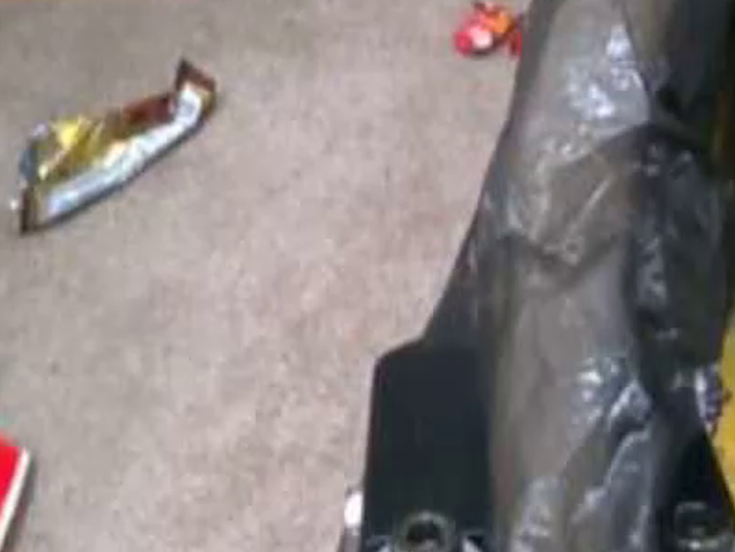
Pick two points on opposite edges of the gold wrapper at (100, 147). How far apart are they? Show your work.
Real size ~ 18.3 cm
Edge pixels: (21, 187), (215, 90)
Apparent size = sqrt((215 - 21)**2 + (187 - 90)**2) = 217 px
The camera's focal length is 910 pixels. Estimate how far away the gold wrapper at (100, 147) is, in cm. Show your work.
Depth = focal length * real size / apparent size = 910 * 18.3 / 217 = 76.7 cm
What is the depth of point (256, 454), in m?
0.626
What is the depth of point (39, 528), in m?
0.595
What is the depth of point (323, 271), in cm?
72.6
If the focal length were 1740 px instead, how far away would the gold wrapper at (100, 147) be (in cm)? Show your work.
Depth = focal length * real size / apparent size = 1740 * 18.3 / 217 = 146.7 cm
